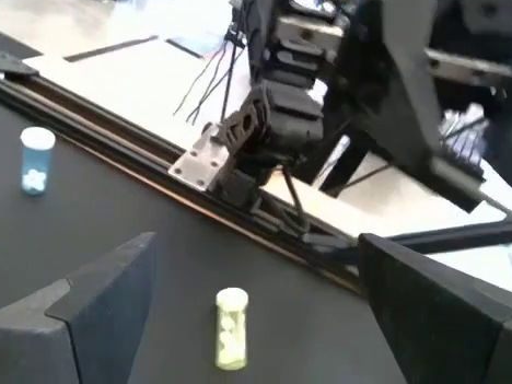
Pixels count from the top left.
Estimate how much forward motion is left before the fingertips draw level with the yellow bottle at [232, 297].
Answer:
16.2 centimetres.
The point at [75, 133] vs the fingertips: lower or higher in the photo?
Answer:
Higher.
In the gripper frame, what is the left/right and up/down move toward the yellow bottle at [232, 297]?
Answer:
Left by 0.1 centimetres, down by 13.7 centimetres.
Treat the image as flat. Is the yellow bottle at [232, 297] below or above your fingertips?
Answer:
Below.
